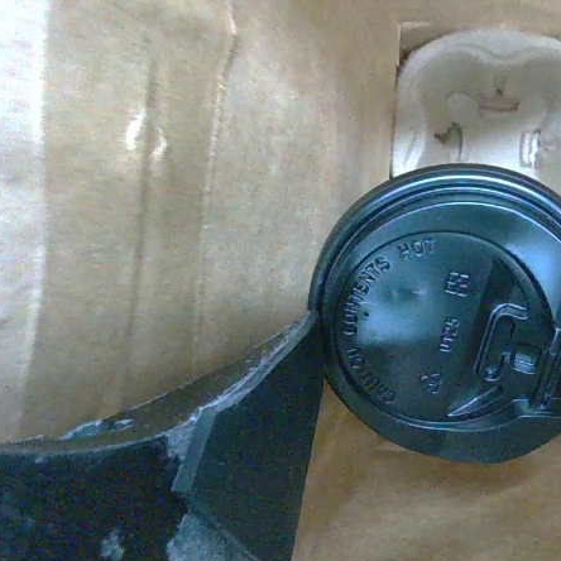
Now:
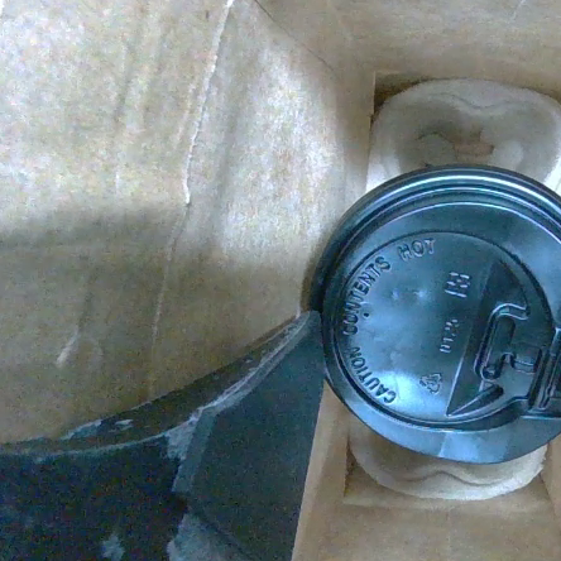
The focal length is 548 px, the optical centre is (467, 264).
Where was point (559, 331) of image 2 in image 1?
moved
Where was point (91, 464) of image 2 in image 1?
on the gripper
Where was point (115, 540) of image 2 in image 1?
on the gripper
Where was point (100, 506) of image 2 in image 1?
on the gripper
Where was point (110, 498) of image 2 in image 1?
on the gripper
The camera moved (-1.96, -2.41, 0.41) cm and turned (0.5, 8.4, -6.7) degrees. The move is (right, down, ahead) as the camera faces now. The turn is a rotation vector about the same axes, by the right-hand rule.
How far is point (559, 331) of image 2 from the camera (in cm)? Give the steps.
Same point in image 1: it moved, so can't triangulate
Depth ≈ 14.6 cm
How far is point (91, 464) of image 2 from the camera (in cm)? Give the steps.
Same point in image 1: it moves with the camera, so can't triangulate
Depth ≈ 4.2 cm
